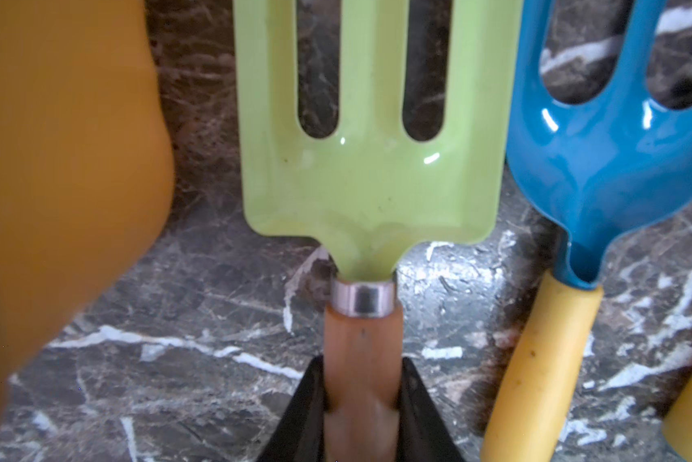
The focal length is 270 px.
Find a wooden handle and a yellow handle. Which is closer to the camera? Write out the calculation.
Wooden handle: at (363, 342), depth ≈ 7.0 cm
Yellow handle: at (542, 373), depth ≈ 10.6 cm
Comparison: 7.0 < 10.6
Answer: wooden handle
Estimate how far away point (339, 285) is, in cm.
7.2
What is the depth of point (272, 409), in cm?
13.3
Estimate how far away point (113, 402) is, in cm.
12.9
